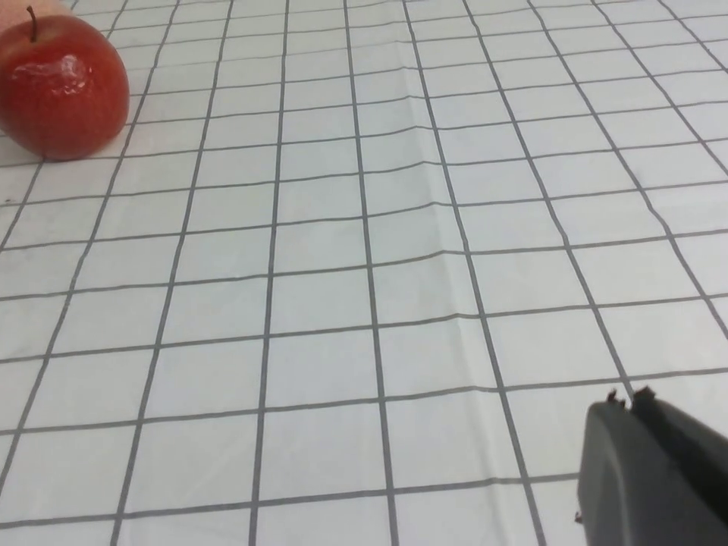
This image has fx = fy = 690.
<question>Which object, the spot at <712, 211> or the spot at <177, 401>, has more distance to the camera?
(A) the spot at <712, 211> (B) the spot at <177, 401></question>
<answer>A</answer>
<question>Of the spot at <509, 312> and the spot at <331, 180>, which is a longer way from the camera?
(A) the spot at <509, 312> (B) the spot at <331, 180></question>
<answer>B</answer>
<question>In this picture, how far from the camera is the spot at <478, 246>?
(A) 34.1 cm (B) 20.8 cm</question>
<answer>A</answer>
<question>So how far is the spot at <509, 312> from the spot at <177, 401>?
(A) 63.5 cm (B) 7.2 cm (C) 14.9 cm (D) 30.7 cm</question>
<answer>C</answer>
